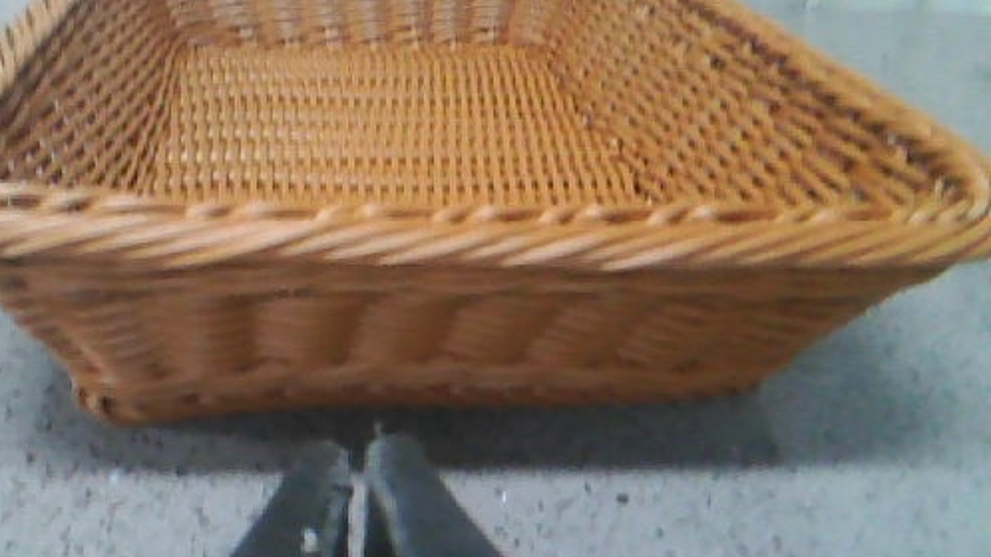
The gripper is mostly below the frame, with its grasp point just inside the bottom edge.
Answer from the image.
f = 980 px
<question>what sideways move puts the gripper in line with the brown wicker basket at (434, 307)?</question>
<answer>0.018 m right</answer>
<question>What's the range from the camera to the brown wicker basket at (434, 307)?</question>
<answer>0.203 m</answer>
